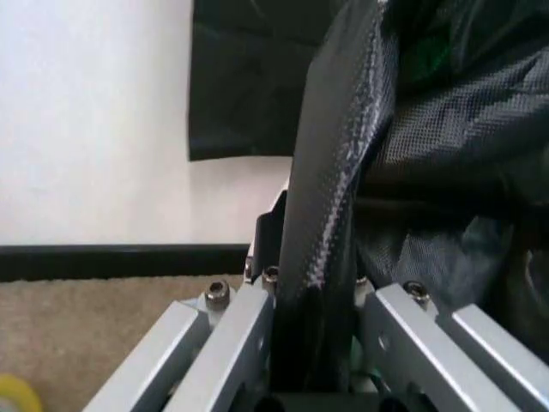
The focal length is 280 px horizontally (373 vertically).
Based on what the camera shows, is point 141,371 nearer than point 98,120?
Yes

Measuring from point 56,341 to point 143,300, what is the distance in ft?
0.37

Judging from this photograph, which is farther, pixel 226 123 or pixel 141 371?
pixel 226 123

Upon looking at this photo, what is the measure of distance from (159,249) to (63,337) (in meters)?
0.15

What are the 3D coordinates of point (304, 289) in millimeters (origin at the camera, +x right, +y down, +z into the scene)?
(10, 19, 84)

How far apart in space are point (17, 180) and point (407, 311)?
44.0 centimetres

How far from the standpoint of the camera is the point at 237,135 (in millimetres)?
339

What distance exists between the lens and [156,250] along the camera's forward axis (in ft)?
1.48

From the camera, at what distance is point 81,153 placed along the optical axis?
1.130 ft

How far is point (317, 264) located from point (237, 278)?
1.469ft

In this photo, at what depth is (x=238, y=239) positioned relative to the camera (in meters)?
0.50

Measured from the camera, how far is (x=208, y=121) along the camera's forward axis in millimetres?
318

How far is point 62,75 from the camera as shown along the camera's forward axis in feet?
0.98

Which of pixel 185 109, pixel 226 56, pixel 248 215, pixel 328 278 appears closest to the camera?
pixel 328 278

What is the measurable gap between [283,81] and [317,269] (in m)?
0.27

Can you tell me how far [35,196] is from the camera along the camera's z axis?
35.4 cm

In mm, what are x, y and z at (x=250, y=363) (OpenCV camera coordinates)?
(-6, 32, 77)

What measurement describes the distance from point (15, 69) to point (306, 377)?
371 millimetres

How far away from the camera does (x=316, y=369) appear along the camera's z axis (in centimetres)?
8.6

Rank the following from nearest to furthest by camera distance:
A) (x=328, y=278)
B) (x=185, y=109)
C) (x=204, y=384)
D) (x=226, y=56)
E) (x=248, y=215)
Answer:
(x=204, y=384) < (x=328, y=278) < (x=226, y=56) < (x=185, y=109) < (x=248, y=215)

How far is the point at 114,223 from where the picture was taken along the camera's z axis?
16.09 inches

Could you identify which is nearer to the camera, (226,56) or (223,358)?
(223,358)

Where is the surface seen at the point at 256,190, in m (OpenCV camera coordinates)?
(-0.026, -0.022, 0.449)
